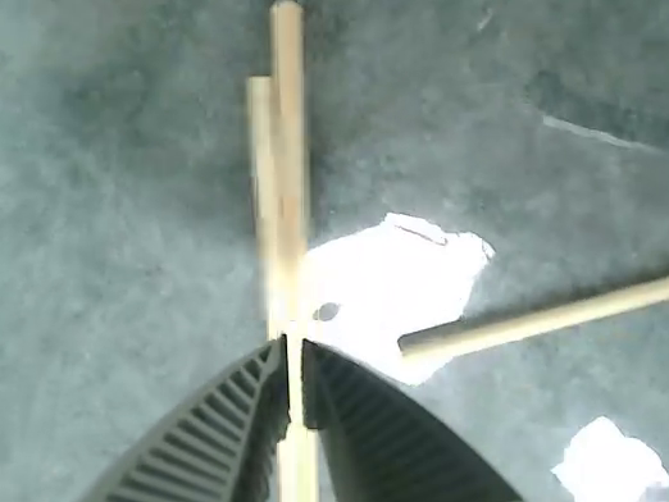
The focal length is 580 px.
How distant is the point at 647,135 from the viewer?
13.6 cm

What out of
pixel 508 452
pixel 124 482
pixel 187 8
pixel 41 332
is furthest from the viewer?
pixel 508 452

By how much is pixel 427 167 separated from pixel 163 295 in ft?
0.241

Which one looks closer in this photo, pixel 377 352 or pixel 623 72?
pixel 623 72

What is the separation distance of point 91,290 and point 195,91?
2.27 inches

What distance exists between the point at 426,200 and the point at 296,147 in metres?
0.034

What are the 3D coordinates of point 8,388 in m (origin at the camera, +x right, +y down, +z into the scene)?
(-0.089, 0.037, 0.158)

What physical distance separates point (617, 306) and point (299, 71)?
4.01 inches

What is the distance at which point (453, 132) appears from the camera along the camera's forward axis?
0.133m

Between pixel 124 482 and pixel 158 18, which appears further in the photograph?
pixel 158 18

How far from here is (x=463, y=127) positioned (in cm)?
13.3

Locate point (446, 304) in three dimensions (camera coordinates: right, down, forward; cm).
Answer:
(3.0, 1.4, 15.3)

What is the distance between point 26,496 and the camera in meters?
0.174

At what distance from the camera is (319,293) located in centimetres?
15.0

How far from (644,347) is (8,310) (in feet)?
0.558

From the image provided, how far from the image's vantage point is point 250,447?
0.094 m

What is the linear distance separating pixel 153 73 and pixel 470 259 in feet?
0.285

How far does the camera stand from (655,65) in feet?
0.424

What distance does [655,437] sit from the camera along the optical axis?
0.575 feet

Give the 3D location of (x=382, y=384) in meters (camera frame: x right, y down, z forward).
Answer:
(0.009, 0.025, 0.109)

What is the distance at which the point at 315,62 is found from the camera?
12.5 cm

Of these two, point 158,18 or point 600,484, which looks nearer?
point 158,18

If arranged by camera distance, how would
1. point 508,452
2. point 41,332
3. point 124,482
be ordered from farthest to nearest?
1. point 508,452
2. point 41,332
3. point 124,482
